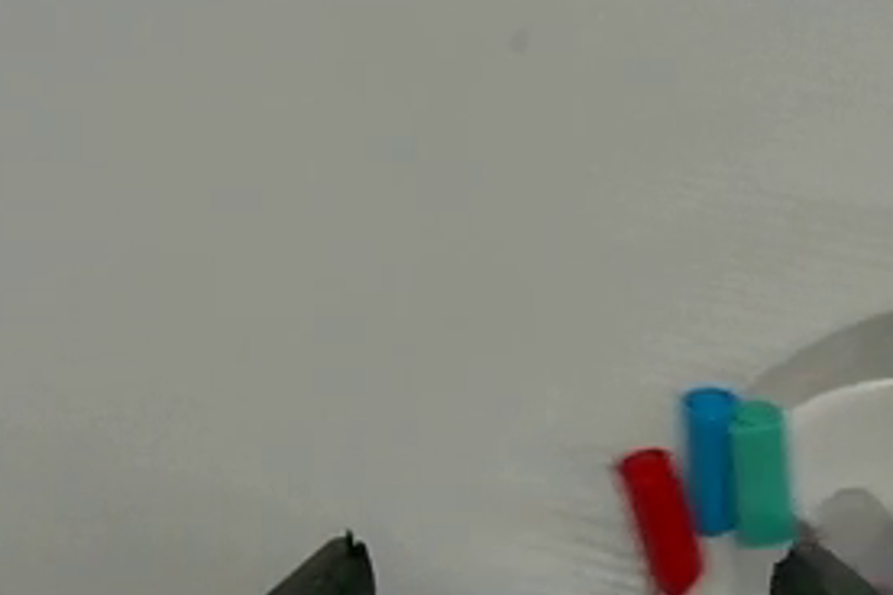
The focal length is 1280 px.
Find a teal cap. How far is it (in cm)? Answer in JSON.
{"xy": [755, 425], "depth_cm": 25.5}
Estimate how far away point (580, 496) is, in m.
0.365
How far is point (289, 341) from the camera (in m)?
0.380
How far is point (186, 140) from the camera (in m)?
0.396
